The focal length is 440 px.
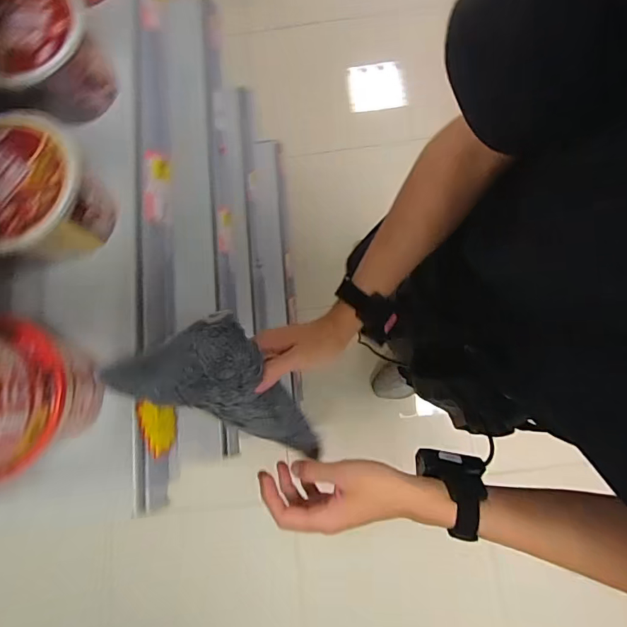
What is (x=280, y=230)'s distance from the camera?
4.777 ft

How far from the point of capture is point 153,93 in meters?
0.711

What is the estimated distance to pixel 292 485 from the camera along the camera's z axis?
504 millimetres

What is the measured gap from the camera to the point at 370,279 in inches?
18.54

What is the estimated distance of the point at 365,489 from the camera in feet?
1.441

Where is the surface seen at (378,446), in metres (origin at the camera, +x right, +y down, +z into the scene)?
(0.193, 0.384, 1.335)

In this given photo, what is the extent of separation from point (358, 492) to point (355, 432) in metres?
1.041

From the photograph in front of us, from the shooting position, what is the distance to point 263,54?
1826 millimetres

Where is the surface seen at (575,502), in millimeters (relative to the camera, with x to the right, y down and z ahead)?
(248, 176, 428)

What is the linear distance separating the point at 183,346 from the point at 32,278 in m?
0.179

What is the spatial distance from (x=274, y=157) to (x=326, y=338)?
3.787 ft

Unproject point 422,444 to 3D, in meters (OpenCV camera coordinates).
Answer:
(0.331, 0.390, 1.365)

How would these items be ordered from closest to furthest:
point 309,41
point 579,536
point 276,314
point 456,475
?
1. point 579,536
2. point 456,475
3. point 276,314
4. point 309,41

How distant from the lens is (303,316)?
145.6 centimetres

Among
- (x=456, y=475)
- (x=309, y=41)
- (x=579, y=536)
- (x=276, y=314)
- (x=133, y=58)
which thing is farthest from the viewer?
(x=309, y=41)

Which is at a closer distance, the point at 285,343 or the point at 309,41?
the point at 285,343

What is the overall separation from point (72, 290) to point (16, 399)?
0.170 meters

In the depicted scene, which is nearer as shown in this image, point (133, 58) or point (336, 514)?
point (336, 514)

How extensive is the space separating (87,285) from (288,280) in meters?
0.980

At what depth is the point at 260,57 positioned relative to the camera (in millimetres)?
1836

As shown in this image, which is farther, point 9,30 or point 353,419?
point 353,419

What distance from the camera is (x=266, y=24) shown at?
1738 millimetres

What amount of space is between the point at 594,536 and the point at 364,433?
41.85 inches
